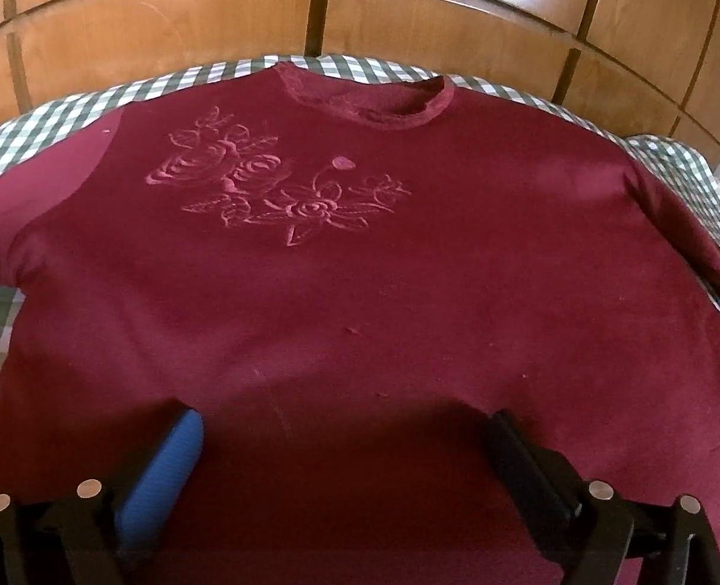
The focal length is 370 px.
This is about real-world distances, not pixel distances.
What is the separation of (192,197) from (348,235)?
7.9cm

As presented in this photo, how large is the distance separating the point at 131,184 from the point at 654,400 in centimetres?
28.7

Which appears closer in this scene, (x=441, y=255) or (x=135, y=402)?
(x=135, y=402)

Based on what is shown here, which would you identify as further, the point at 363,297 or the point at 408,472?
the point at 363,297

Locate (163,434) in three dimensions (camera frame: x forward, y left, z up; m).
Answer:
(0.079, 0.050, -0.036)

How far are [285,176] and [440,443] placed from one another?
14.3 centimetres

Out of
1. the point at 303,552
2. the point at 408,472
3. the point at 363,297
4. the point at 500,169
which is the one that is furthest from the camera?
the point at 500,169

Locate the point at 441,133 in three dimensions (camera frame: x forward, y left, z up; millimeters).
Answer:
(237, -57, 112)

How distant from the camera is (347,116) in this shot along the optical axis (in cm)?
23.0

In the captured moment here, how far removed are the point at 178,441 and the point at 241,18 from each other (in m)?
0.435

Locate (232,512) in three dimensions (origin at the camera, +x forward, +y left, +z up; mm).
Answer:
(83, 35, -60)

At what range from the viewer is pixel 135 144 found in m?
0.185

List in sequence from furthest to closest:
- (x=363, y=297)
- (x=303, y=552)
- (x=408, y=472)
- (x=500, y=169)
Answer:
(x=500, y=169), (x=363, y=297), (x=408, y=472), (x=303, y=552)

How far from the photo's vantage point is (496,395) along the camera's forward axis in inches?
4.78

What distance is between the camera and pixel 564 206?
210 mm

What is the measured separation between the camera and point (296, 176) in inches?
7.05

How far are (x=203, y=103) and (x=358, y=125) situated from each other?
11.2 cm

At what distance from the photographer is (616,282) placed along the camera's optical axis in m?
0.174

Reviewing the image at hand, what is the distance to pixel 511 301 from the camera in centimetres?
15.0

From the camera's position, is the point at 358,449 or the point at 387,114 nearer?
the point at 358,449

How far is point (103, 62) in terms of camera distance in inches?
11.54

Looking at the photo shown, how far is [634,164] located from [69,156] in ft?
1.491

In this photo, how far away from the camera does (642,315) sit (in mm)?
163
